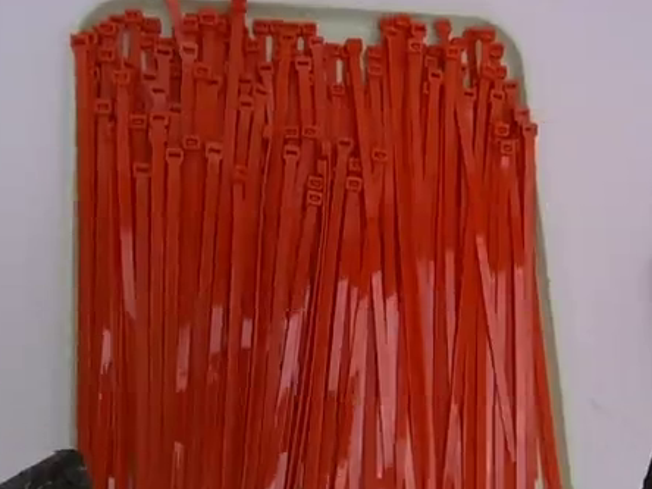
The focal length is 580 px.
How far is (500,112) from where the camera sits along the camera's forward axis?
1.133 ft

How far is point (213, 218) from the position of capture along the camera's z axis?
0.310 metres

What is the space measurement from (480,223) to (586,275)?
7.9cm

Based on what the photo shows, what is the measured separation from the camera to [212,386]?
294mm

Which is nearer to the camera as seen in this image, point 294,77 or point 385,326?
point 385,326

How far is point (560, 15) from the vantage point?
38.5 centimetres

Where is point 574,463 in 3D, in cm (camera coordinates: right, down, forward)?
(14.6, 12.9, 32.1)

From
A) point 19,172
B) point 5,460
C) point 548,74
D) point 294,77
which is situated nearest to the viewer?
point 5,460

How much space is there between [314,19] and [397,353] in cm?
20.5

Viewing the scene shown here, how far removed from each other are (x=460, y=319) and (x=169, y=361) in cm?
15.8

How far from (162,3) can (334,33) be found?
99 millimetres

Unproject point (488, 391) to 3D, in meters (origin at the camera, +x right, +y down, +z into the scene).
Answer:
(0.092, 0.083, 0.315)

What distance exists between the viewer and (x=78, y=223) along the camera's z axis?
0.306 metres

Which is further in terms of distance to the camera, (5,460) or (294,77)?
(294,77)

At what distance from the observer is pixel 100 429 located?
0.285m

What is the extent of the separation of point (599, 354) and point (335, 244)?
177 mm

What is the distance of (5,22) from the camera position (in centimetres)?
32.8

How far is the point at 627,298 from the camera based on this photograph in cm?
34.7

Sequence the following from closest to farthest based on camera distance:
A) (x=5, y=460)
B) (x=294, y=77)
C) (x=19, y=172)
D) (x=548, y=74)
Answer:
(x=5, y=460)
(x=19, y=172)
(x=294, y=77)
(x=548, y=74)

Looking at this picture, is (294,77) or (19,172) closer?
(19,172)

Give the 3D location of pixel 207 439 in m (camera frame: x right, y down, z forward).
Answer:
(-0.059, 0.099, 0.289)

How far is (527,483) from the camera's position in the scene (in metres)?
0.311

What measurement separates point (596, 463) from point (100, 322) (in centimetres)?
29.0
